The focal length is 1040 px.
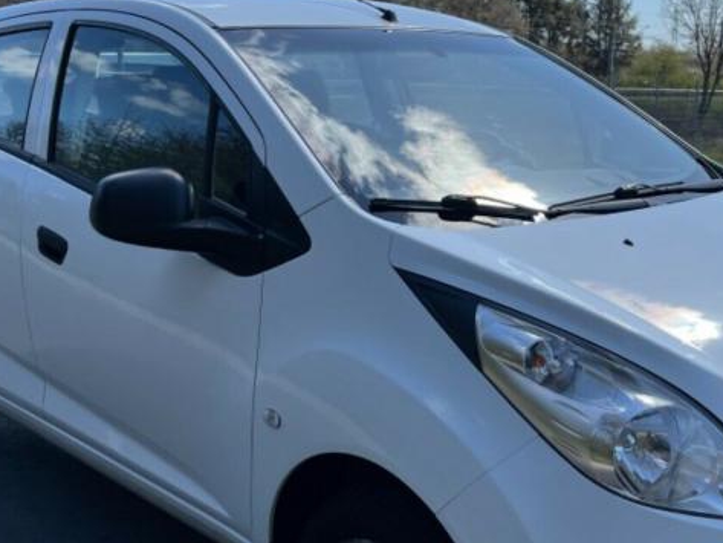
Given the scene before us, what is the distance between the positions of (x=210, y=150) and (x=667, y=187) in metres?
1.36

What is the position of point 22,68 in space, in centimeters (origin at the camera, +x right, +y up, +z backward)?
(-124, 75, -400)

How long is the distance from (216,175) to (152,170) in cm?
30

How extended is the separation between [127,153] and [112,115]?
0.66ft

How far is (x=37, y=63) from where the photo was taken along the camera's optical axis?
3.89m

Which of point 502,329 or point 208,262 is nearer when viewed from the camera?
point 502,329

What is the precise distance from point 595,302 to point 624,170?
1.13 meters

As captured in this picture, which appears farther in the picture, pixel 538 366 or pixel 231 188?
pixel 231 188

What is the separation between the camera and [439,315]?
228 cm

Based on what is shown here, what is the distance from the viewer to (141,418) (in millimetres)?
3193

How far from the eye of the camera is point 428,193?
8.91 feet

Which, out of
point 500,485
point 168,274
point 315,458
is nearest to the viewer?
point 500,485

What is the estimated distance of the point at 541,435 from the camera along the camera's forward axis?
6.77 feet

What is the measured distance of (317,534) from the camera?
2.58 m

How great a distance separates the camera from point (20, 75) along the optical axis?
4.00 meters

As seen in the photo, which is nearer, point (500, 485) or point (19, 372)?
point (500, 485)

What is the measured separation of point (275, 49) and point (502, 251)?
1.07 meters

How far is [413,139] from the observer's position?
293 cm

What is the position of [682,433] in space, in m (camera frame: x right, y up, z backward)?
(0.64, -0.32, -2.02)

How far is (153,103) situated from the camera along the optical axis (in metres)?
3.26

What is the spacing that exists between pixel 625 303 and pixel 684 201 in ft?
2.97

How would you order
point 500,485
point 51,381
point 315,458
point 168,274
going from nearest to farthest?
point 500,485 < point 315,458 < point 168,274 < point 51,381

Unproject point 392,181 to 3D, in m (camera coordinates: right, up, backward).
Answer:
(0.08, 0.23, -2.73)
